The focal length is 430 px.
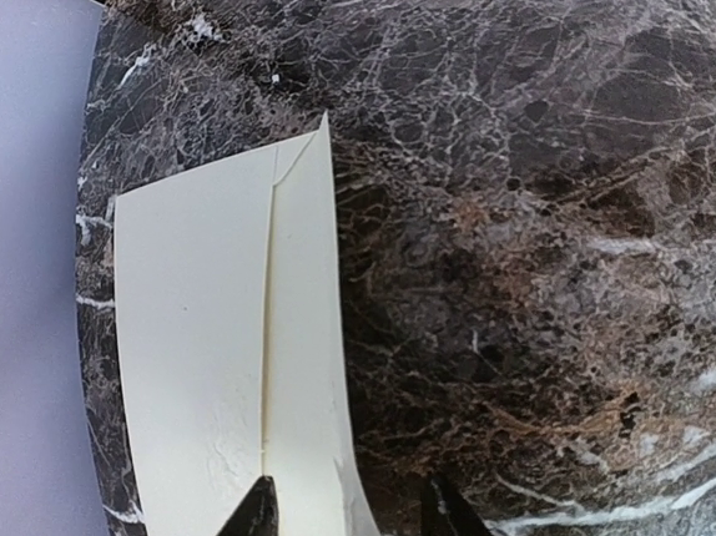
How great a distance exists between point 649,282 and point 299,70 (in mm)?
122

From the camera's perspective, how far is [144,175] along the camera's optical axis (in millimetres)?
168

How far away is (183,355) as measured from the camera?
0.146m

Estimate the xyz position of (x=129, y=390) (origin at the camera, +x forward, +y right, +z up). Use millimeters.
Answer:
(165, -100, -54)

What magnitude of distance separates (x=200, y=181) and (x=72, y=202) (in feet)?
0.468

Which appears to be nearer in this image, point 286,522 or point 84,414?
point 286,522

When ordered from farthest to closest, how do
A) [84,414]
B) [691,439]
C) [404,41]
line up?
[84,414] > [404,41] > [691,439]

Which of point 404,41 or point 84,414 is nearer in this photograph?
point 404,41

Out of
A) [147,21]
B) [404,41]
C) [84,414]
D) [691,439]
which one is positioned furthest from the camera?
[84,414]

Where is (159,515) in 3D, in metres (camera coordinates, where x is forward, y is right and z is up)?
(0.156, -0.088, -0.112)

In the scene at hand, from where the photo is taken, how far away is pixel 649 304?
86 mm

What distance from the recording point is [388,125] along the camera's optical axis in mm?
118

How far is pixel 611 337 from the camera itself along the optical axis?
9.0cm

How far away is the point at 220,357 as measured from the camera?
139 mm

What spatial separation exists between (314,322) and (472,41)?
9.4 cm

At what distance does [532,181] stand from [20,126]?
0.923 feet

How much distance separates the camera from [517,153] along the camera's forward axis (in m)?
0.102

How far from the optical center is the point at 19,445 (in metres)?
0.173

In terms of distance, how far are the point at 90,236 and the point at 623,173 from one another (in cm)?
22.4

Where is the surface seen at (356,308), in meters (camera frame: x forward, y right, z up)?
(0.120, -0.001, -0.011)

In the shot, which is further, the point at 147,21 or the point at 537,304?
the point at 147,21

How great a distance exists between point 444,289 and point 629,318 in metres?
0.048

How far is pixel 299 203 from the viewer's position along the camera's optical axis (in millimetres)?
129
